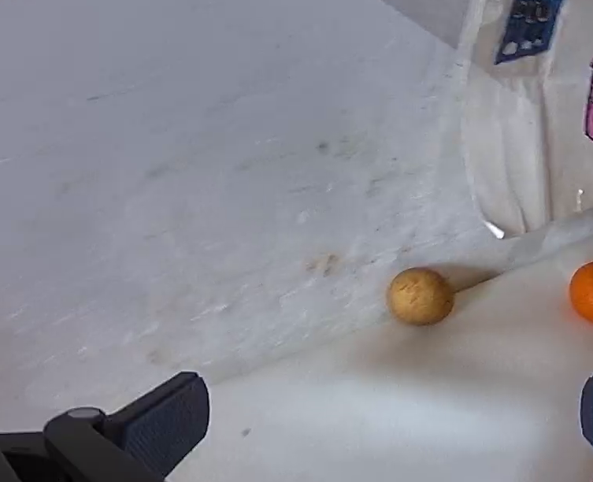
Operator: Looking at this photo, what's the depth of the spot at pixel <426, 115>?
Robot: approx. 0.216 m
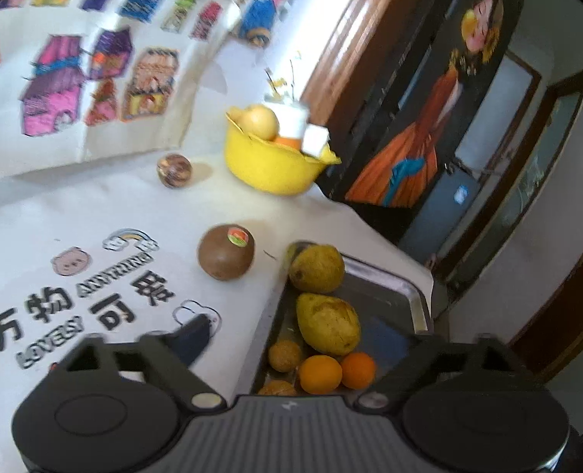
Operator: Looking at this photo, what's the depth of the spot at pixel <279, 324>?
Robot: approx. 0.255 m
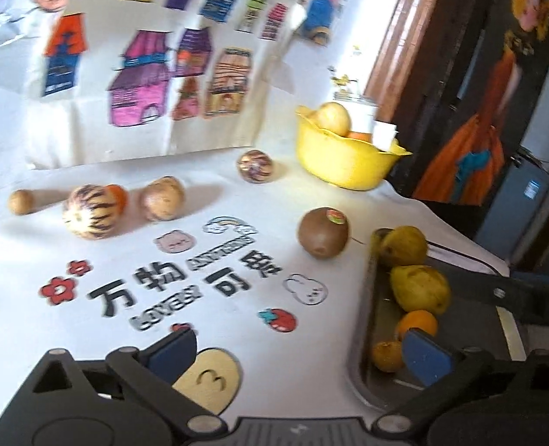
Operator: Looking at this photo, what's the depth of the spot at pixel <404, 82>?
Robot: approx. 0.574 m
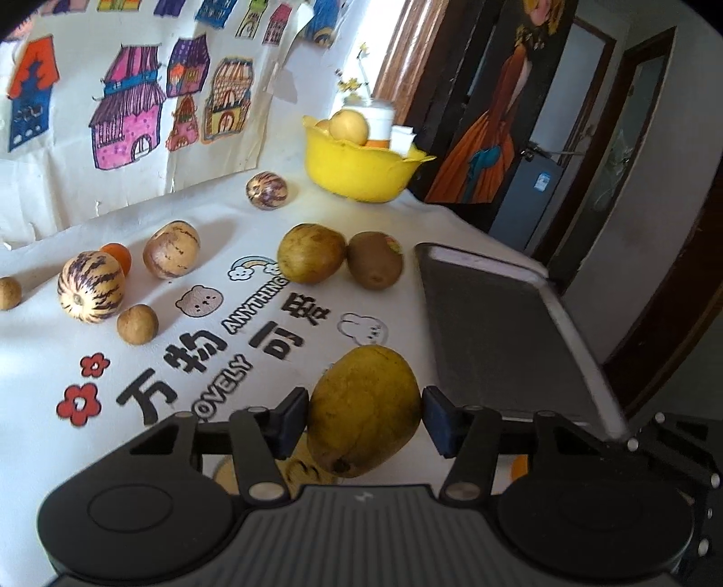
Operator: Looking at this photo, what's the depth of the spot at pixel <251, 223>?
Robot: approx. 0.356 m
